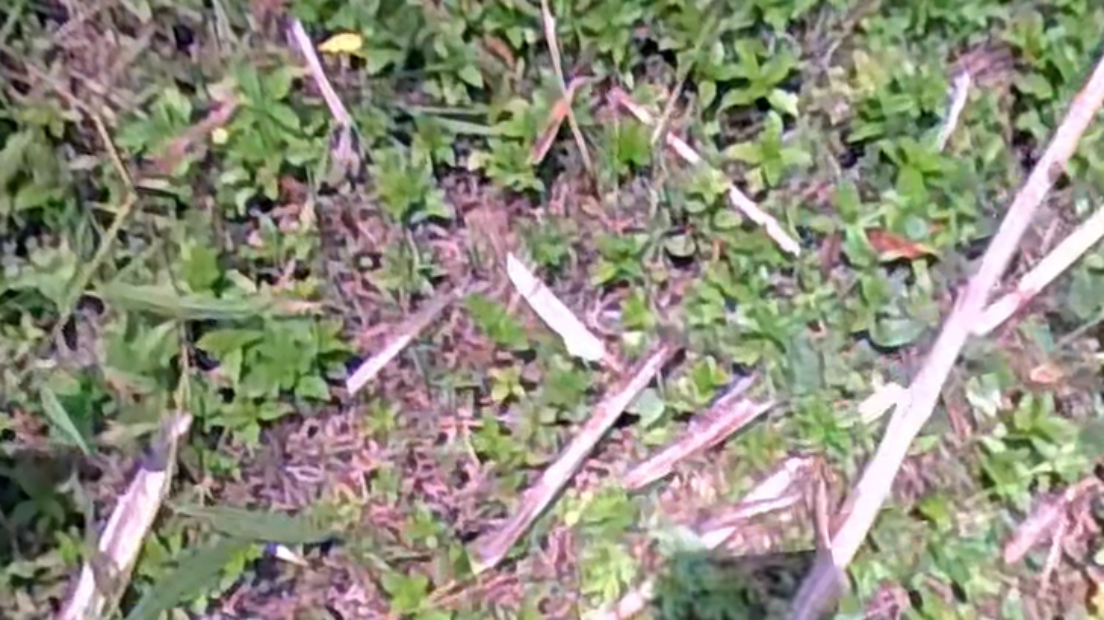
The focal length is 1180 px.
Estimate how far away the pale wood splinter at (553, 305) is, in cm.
74.4
